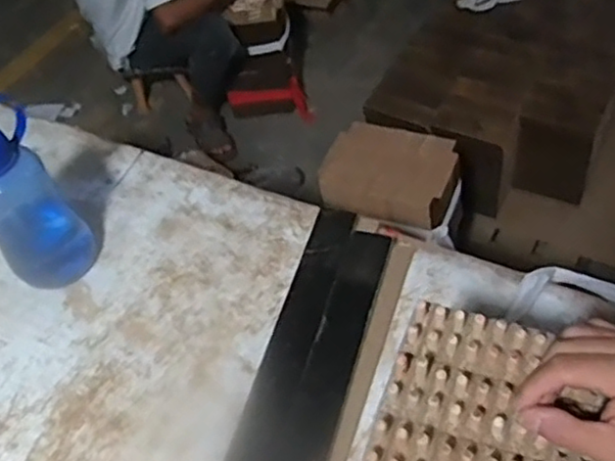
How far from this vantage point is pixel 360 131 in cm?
142.4

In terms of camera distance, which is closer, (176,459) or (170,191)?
(176,459)

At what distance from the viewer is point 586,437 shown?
41.0 cm

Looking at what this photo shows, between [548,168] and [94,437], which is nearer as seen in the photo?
[94,437]

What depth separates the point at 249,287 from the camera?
88.2cm

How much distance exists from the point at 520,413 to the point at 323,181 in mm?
972

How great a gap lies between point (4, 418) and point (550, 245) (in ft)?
4.452

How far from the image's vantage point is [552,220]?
5.693 feet

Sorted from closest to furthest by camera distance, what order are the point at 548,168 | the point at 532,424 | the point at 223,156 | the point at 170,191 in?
1. the point at 532,424
2. the point at 170,191
3. the point at 548,168
4. the point at 223,156

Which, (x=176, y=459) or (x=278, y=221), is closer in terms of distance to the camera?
(x=176, y=459)

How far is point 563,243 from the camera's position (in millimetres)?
1732

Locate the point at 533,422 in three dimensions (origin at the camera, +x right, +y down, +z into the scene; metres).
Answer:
(0.147, 0.125, 0.426)

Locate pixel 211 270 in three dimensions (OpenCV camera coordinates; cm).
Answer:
(-13.0, 5.4, 90.6)

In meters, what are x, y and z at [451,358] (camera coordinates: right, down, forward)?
(0.109, 0.097, 0.496)

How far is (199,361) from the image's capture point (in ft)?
2.684

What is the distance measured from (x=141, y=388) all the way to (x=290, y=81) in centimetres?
169.2

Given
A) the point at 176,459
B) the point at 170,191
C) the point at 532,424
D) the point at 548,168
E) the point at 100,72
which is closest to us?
the point at 532,424

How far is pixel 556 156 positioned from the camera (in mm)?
1718

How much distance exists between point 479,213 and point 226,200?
939 mm

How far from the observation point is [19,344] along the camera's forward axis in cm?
88.5

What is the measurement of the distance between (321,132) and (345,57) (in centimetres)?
35.5

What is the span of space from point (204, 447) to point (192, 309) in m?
0.177

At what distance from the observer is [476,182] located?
1.681m
